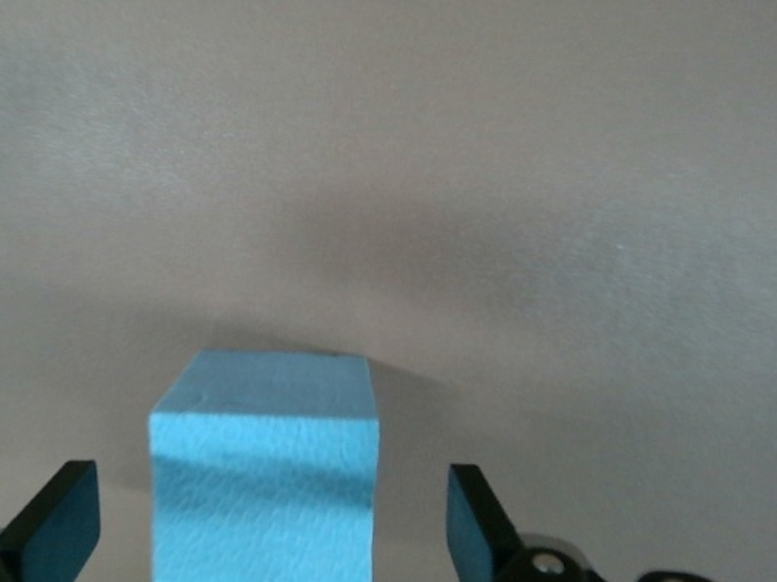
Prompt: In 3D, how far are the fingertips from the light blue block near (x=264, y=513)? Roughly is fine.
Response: approx 1 centimeter

